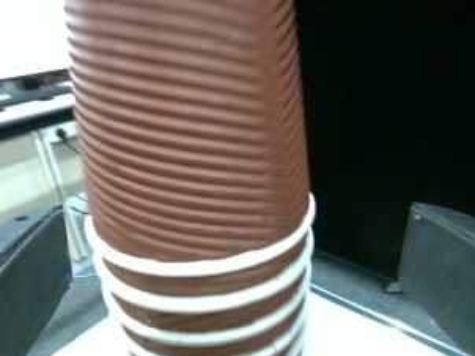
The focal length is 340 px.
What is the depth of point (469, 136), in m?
0.757
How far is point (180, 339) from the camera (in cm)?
11.1
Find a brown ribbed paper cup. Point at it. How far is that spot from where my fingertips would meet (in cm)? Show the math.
Where the fingertips would meet: pixel (236, 212), depth ≈ 11.4 cm
Brown ribbed paper cup: pixel (186, 71), depth ≈ 8.2 cm
Ahead = object depth - fingertip depth = 8.2 - 11.4 = -3.2 cm
Right of the fingertips ≈ -1.5 cm
Down from the fingertips ≈ -3.6 cm
Total distance = √(ahead² + right² + down²) = √((-3.2)² + (-1.5)² + (-3.6)²) = 5.0 cm
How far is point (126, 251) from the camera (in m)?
0.105
